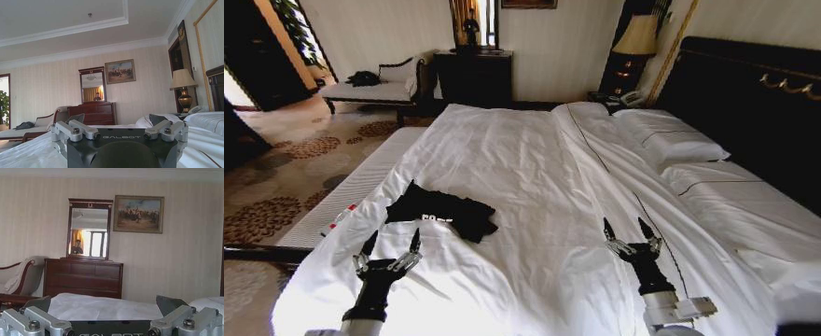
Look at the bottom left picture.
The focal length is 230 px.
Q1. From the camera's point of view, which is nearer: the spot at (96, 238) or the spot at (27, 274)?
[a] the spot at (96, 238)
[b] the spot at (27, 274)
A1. b

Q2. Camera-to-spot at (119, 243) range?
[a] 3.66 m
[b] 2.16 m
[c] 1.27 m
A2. a

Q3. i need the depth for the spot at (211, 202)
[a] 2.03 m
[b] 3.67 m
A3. b

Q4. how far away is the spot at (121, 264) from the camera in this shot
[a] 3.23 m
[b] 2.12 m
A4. a

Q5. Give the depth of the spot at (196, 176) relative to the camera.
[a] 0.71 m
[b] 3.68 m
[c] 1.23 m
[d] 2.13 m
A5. b

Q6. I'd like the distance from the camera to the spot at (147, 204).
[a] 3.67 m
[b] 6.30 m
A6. a

